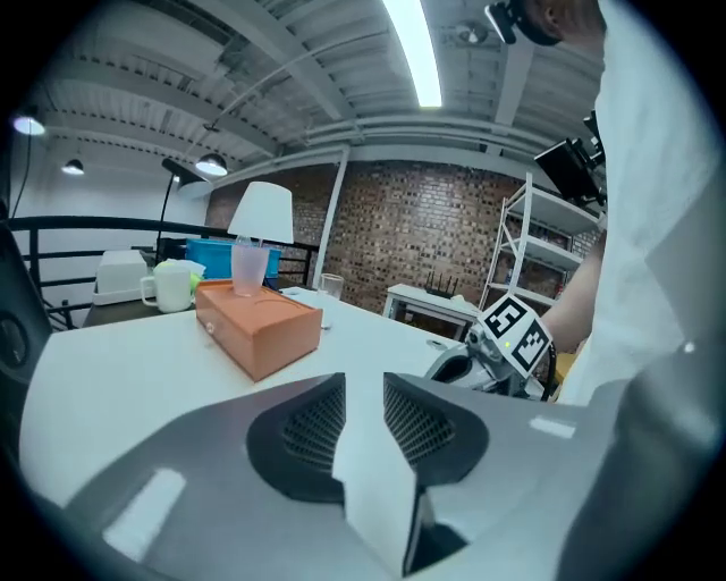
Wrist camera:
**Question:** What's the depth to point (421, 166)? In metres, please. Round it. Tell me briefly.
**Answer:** 1.9 metres.

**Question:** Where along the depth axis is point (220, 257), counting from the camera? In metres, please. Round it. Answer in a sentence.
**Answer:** The camera is 0.6 metres from point (220, 257).

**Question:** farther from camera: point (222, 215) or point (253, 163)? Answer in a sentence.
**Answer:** I'd go with point (222, 215).

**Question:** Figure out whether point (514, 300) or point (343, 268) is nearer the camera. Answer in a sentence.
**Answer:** Point (514, 300) is the nearer one.

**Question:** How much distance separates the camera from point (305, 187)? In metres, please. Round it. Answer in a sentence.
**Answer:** It's about 2.6 metres away.

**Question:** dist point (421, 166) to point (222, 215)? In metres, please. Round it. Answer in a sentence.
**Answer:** I'd say 5.0 metres.

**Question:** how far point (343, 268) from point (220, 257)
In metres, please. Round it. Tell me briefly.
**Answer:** approx 1.9 metres

